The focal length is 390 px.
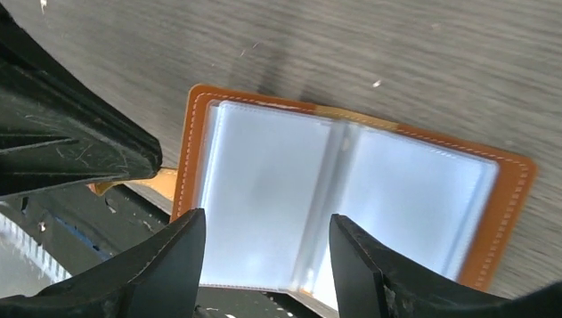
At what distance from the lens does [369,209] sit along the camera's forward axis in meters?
0.184

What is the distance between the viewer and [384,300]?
77 millimetres

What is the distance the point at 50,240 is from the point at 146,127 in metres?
0.162

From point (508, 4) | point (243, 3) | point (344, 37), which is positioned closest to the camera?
point (508, 4)

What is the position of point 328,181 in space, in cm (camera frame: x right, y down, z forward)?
(2.3, 1.1, 18.8)

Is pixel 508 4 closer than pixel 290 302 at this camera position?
Yes

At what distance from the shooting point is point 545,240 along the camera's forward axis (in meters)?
0.157

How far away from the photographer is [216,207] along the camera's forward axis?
183mm

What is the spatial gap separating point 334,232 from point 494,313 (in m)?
0.094

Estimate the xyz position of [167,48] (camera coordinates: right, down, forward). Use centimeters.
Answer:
(-7.0, -6.8, 24.0)

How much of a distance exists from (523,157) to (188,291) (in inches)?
5.46

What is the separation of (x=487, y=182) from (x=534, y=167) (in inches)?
0.69

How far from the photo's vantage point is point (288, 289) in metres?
0.204

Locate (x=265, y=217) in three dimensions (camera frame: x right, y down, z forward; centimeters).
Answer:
(-0.8, 2.9, 18.8)

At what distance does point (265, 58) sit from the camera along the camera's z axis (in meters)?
0.208

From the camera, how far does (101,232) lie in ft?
0.977

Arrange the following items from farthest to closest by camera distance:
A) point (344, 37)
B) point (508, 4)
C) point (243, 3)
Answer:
point (243, 3) > point (344, 37) > point (508, 4)

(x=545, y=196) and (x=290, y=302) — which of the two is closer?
(x=545, y=196)

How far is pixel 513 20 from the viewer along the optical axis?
0.154 metres

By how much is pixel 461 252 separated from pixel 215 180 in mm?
115

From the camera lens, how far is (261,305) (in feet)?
0.761

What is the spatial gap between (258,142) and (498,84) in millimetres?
102

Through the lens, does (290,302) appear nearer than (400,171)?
No
